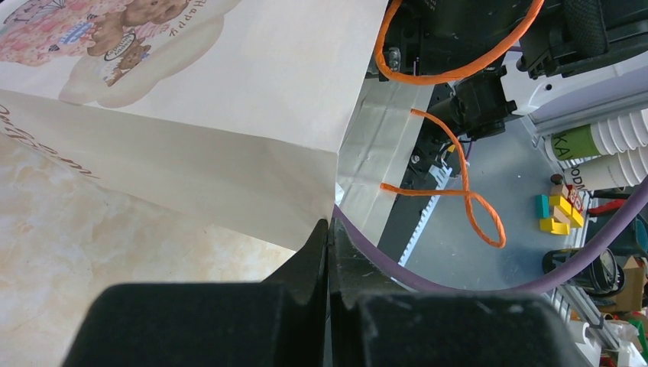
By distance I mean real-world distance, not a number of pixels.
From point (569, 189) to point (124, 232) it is 35.1 inches.
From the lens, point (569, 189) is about 30.4 inches away.
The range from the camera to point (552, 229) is 27.2 inches.
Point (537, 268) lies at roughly 26.5 inches from the camera.
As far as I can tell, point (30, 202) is 10.5 inches from the camera.
